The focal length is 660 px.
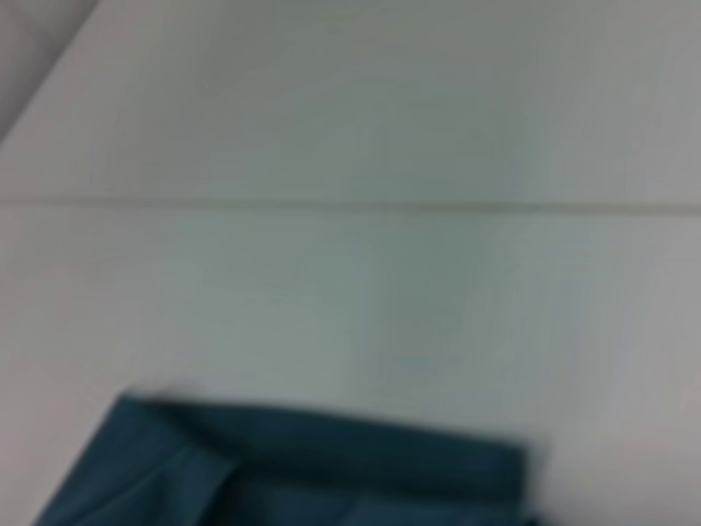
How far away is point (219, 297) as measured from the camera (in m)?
0.415

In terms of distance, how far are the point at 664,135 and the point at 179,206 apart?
12.77 inches

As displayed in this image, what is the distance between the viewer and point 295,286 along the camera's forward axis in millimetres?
392

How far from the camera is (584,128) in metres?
0.366

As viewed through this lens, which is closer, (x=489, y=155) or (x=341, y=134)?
(x=489, y=155)

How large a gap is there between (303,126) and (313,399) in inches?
8.57

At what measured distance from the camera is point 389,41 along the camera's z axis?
1.620 feet

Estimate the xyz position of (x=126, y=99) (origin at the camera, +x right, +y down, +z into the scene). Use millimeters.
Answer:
(-213, -154, 619)

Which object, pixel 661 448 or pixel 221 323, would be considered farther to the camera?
pixel 221 323

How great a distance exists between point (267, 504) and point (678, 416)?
0.186m

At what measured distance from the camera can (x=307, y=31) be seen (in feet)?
1.810

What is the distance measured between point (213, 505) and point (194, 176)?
0.851ft

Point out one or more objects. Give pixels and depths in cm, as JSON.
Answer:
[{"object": "blue shirt", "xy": [286, 472], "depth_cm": 32.4}]

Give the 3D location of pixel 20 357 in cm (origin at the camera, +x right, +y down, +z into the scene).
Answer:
(-23.7, 6.5, 47.1)

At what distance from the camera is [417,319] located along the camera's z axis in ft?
1.122

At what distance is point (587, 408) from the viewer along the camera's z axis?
280mm

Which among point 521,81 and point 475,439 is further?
point 521,81

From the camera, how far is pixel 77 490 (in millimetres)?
371
